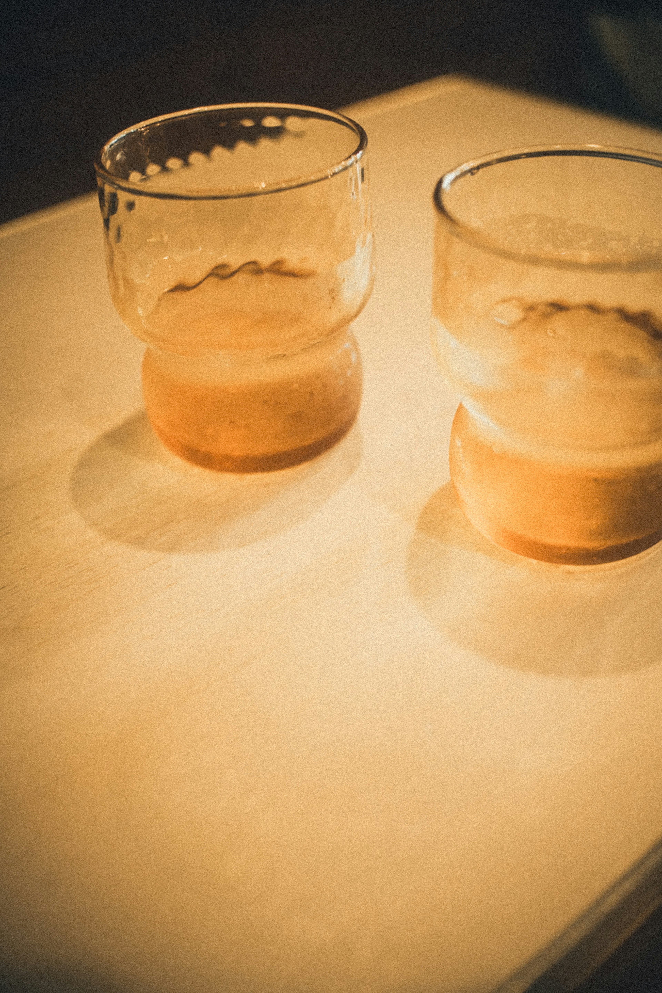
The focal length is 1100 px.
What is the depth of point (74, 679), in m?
0.280
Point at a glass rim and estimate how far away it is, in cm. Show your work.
Pixel: (233, 191)
Opposite edges: (94, 167), (366, 141)
Apparent size = sqrt((366 - 94)**2 + (167 - 141)**2) = 273 px
Actual size ~ 7.3 cm
Depth = focal length * actual size / apparent size = 1100 * 7.3 / 273 = 29.4 cm
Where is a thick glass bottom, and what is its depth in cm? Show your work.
Pixel: (254, 405)
Opposite edges: (147, 413), (359, 395)
Apparent size = sqrt((359 - 147)**2 + (413 - 395)**2) = 213 px
Actual size ~ 6.4 cm
Depth = focal length * actual size / apparent size = 1100 * 6.4 / 213 = 33.1 cm
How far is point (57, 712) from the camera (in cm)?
27.3
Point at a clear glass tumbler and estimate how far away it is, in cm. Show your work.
Pixel: (241, 276)
Opposite edges: (223, 106), (262, 470)
Apparent size = sqrt((262 - 223)**2 + (470 - 106)**2) = 366 px
Actual size ~ 10.9 cm
Depth = focal length * actual size / apparent size = 1100 * 10.9 / 366 = 32.8 cm
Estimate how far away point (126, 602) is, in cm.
29.8
